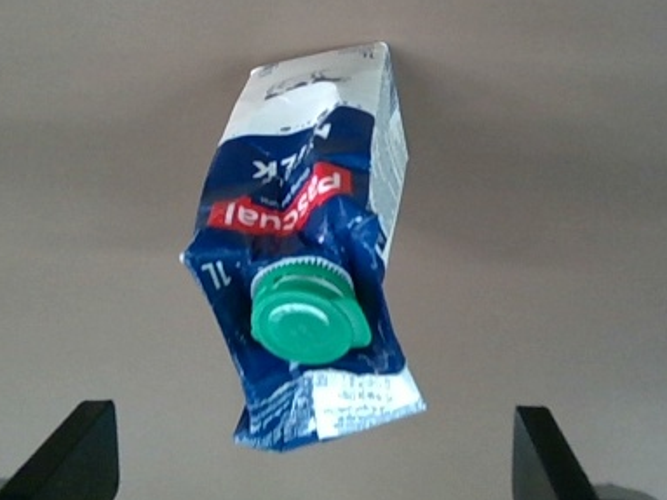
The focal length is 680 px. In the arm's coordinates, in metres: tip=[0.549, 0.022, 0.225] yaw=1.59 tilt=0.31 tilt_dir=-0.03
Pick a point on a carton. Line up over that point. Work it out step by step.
Carton: at (312, 262)
Spot straight below the gripper: (328, 338)
Gap right in the image ≈ -0.005 m
Gap up in the image ≈ 0.020 m
Image right, in the arm's axes = (cos(yaw), sin(yaw)) = (cos(1.59), sin(1.59)) = (-0.019, 1.000)
Image up, in the arm's axes = (-sin(yaw), cos(yaw)) = (-1.000, -0.019)
Move = gap right × image right + gap up × image up = -0.005 × (-0.019, 1.000) + 0.020 × (-1.000, -0.019) = (-0.020, -0.005) m
Target = tip + move = (0.549, 0.022) + (-0.020, -0.005) = (0.529, 0.017) m
Length of the move = √((-0.020)² + (-0.005)²) = 0.021 m
Lined up already (within 0.02 m)? 0.021 ≥ 0.02, so no
